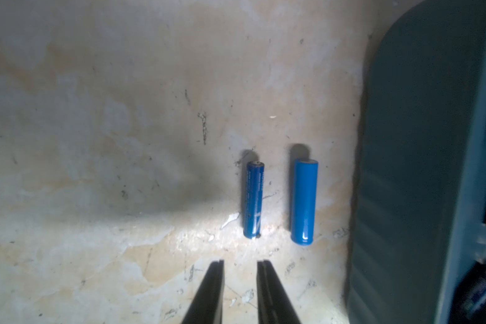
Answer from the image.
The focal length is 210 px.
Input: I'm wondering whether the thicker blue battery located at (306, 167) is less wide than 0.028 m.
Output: Yes
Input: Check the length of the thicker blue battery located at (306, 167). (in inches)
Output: About 1.9 in
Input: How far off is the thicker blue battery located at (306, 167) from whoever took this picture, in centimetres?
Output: About 11.9 cm
